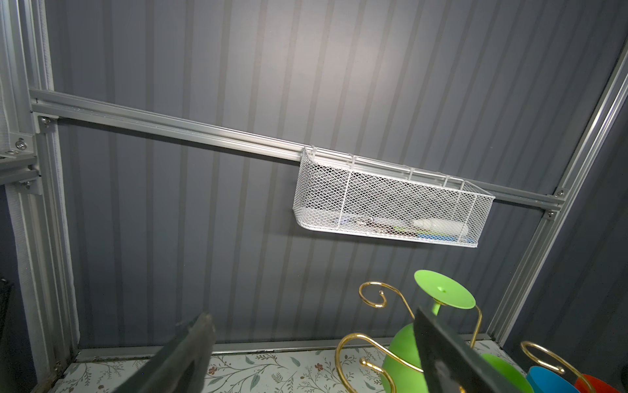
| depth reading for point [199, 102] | 39.5 cm |
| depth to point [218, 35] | 37.3 cm |
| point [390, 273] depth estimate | 60.7 cm |
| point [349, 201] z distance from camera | 37.1 cm |
